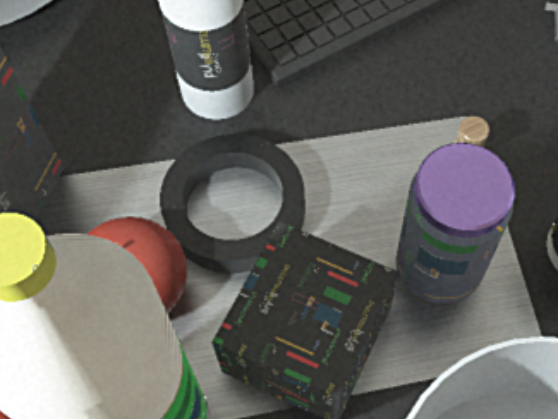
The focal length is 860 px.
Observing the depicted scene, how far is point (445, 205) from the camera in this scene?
21.26 inches

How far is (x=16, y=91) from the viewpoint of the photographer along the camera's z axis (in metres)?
0.61

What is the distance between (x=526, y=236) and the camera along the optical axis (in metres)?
0.67

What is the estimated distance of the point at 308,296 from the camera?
58.1 cm

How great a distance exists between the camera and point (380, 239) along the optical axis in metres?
0.68

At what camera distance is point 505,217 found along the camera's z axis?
548 mm

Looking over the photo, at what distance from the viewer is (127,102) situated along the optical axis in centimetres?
74.2
